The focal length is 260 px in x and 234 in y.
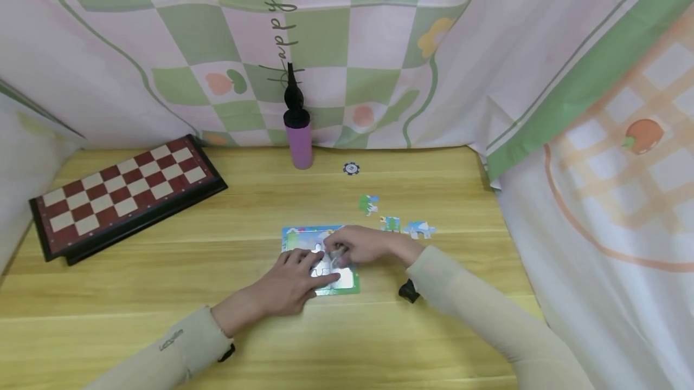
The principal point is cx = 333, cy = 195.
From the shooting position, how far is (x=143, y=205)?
0.511 meters

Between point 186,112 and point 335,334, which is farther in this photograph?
point 186,112

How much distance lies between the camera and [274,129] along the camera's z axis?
57.9cm

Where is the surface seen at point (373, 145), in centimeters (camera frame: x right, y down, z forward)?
(9.5, -13.3, 62.0)

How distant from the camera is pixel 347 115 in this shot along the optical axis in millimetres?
537

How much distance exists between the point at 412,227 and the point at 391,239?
149 mm

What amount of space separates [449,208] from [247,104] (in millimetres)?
488

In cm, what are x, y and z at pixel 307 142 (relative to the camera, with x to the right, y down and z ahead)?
(-5.7, -12.5, 55.5)

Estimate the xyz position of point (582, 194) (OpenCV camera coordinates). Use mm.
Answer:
(384, -2, 400)

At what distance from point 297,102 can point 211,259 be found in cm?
36.3

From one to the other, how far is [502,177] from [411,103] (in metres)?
0.279

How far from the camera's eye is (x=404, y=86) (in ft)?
1.469

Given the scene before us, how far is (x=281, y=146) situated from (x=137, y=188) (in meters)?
0.322

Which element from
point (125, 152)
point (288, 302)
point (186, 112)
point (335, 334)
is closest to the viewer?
point (288, 302)

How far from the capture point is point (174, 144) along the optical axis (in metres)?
0.584

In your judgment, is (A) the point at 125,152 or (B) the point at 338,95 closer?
(B) the point at 338,95

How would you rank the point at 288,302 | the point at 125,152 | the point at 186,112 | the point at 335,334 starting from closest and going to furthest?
the point at 288,302, the point at 335,334, the point at 186,112, the point at 125,152

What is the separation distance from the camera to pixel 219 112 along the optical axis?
0.509 metres

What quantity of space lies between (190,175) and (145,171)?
0.097m

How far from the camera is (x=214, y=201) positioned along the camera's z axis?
57.5 centimetres

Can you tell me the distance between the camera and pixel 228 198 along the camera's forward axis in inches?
22.83

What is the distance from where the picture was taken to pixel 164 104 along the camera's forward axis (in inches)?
19.43

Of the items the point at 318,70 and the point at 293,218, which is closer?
the point at 318,70
